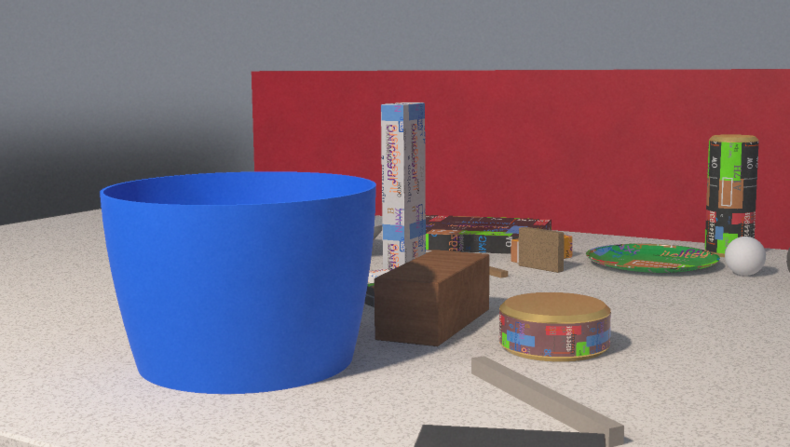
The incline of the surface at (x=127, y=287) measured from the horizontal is 81°.
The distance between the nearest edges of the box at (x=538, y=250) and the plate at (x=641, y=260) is 35 mm.
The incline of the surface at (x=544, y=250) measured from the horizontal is 90°.
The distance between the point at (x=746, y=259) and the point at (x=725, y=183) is 128 mm.
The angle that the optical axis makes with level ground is 9°.
